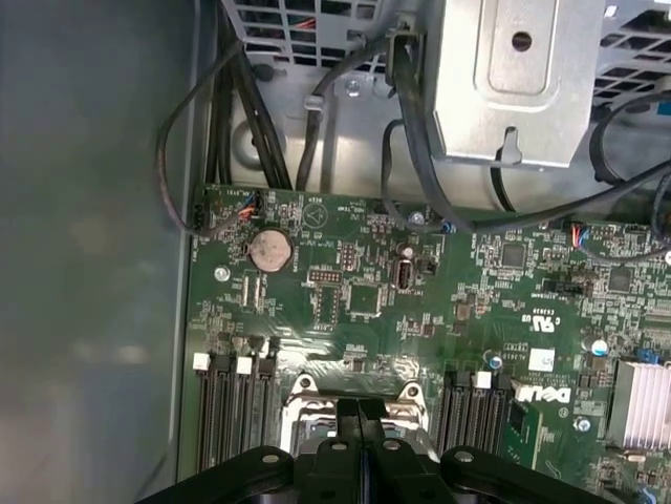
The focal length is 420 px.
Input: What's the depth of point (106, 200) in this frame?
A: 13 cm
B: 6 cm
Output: A
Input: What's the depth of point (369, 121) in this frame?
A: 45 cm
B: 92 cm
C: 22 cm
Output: C
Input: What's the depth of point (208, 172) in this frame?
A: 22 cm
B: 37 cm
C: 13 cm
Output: A
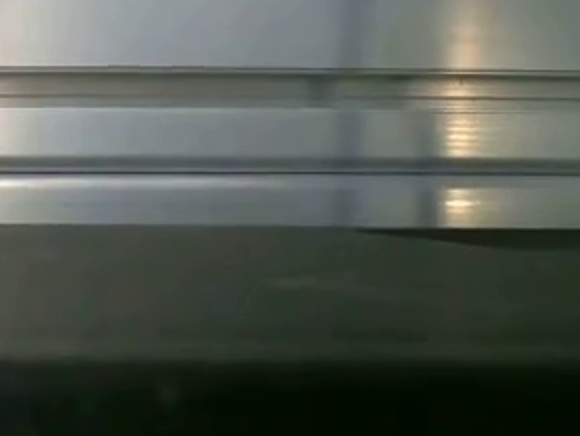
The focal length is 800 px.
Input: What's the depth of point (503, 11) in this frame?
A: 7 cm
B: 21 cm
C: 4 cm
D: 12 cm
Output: B
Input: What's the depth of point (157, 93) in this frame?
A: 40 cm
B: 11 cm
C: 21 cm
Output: C
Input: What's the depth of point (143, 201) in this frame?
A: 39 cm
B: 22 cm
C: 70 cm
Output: B
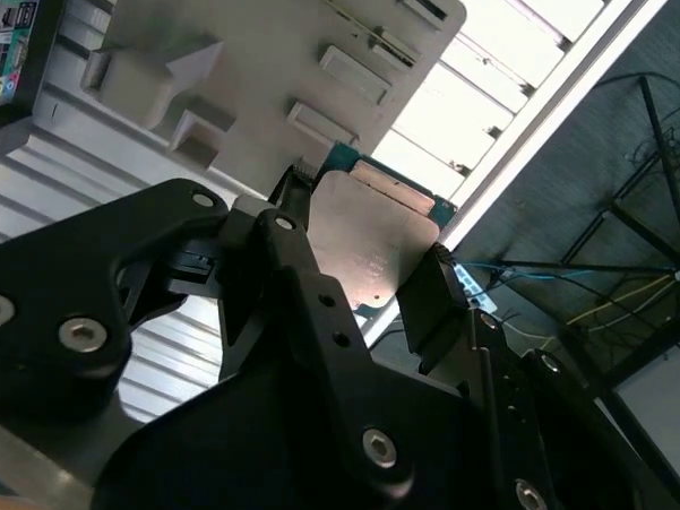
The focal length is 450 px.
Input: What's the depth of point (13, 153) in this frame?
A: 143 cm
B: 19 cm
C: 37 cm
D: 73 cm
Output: C
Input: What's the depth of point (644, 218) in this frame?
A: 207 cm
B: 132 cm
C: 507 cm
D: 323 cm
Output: B
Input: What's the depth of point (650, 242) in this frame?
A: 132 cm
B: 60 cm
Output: A
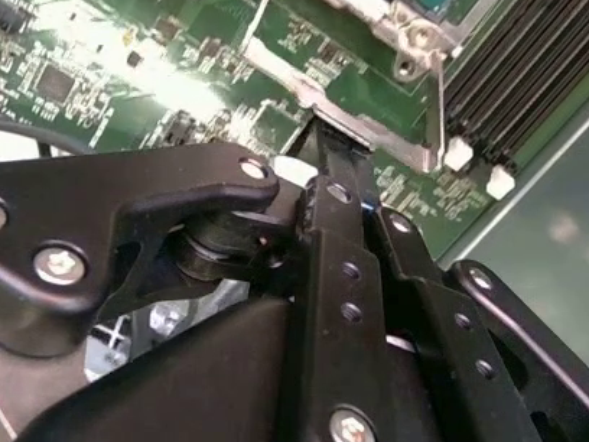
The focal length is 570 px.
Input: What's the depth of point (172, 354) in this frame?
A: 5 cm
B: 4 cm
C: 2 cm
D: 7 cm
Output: D
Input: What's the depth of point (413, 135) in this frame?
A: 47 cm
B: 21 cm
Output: B
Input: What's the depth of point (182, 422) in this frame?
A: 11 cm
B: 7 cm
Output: B
